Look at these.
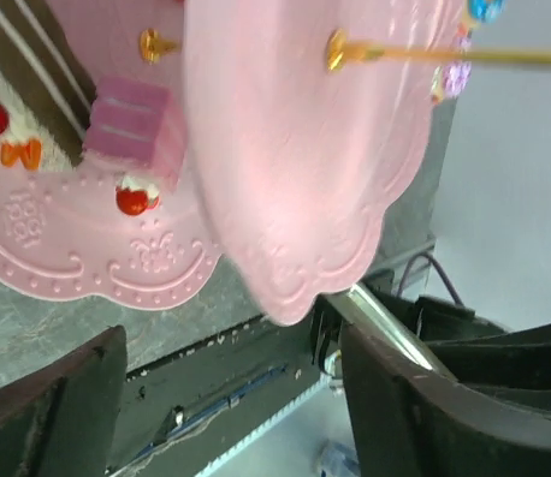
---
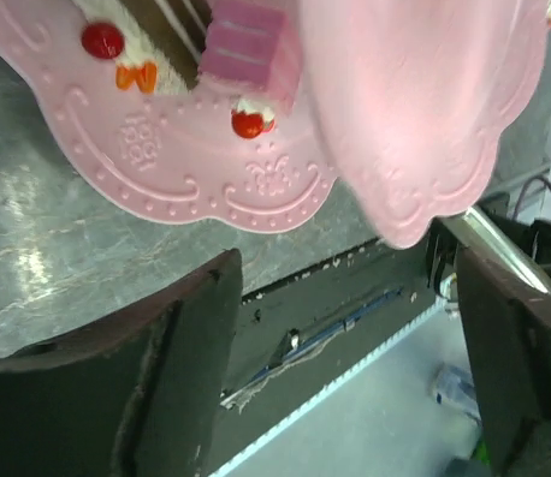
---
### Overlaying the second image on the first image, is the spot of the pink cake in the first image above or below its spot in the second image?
below

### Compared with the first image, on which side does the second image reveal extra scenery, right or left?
left

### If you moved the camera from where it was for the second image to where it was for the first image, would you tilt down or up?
up

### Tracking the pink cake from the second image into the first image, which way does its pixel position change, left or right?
left

